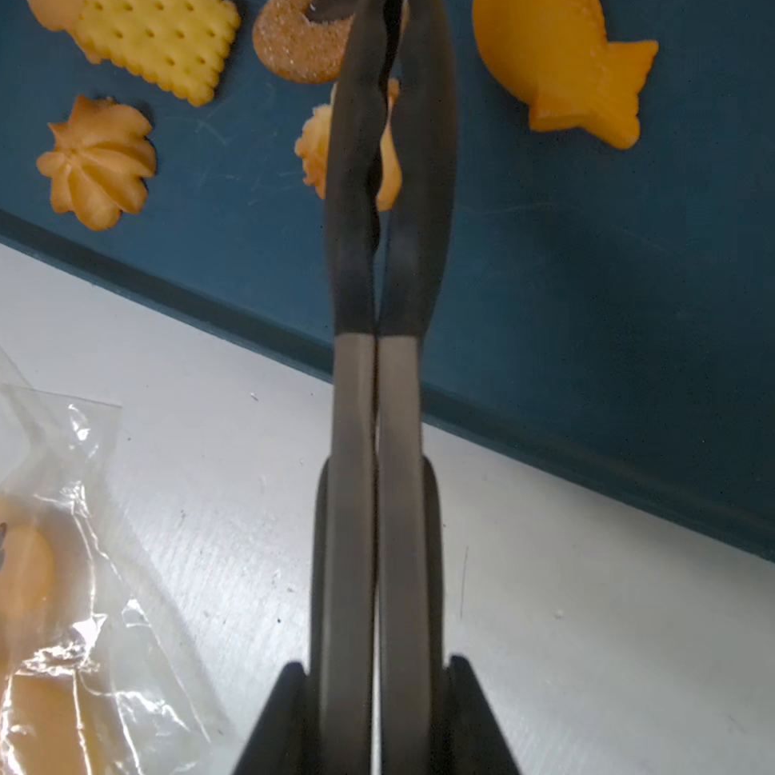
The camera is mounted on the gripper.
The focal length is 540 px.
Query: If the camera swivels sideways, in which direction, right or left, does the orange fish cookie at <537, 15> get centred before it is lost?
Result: Right.
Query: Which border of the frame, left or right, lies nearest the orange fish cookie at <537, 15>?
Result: Right.
